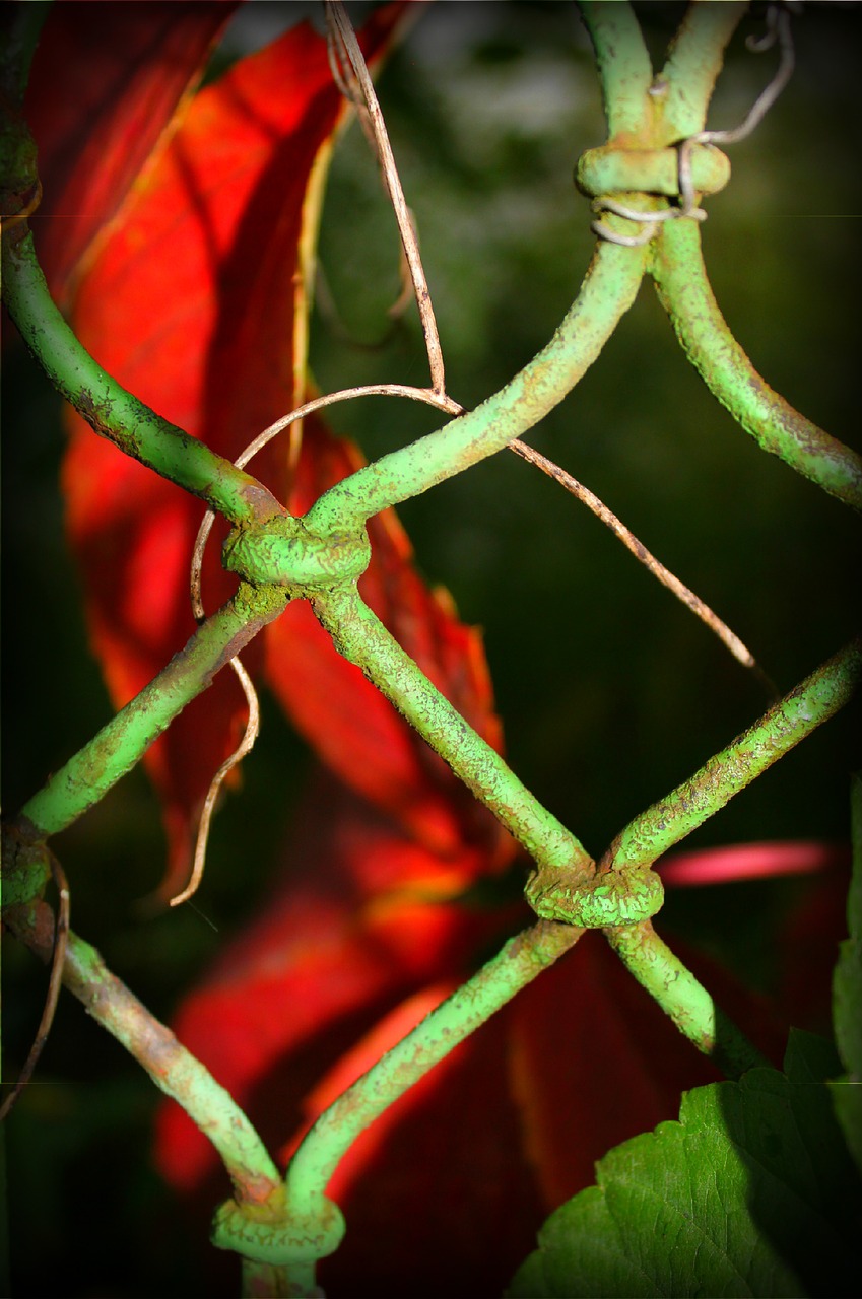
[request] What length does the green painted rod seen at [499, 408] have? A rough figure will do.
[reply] Measured along its longest side, the green painted rod seen at [499, 408] is about 4 cm.
